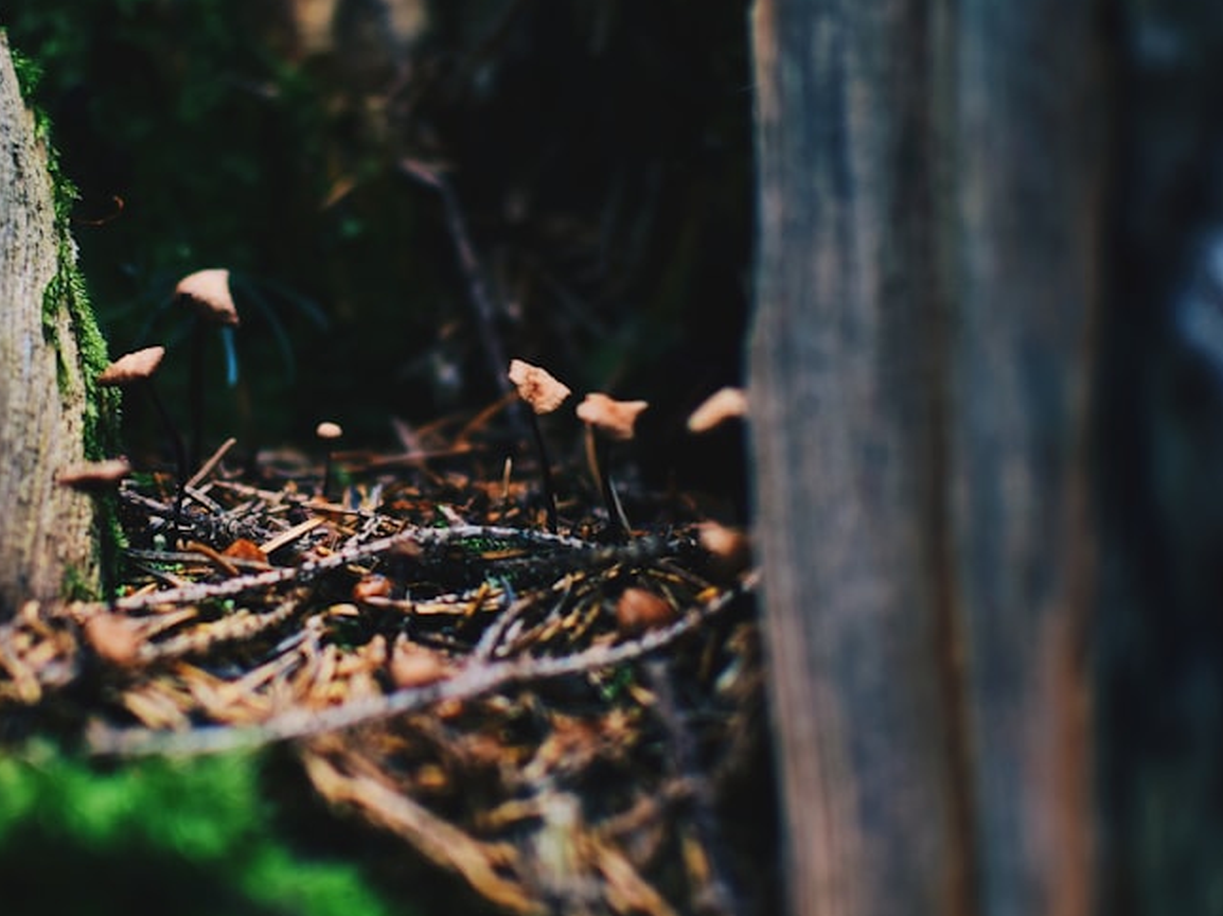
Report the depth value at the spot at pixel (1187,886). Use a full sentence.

From the viewpoint of this photo, the spot at pixel (1187,886) is 23.9 cm away.

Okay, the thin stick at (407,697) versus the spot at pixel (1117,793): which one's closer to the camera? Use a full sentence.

Comparing how far the thin stick at (407,697) and the spot at pixel (1117,793) are from the camera, the nearer is the spot at pixel (1117,793).

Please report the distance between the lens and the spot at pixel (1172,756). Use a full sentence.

The spot at pixel (1172,756) has a depth from the camera of 24.2 cm.

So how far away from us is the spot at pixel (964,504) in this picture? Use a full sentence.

Seen from the camera, the spot at pixel (964,504) lies at a depth of 27.0 cm.

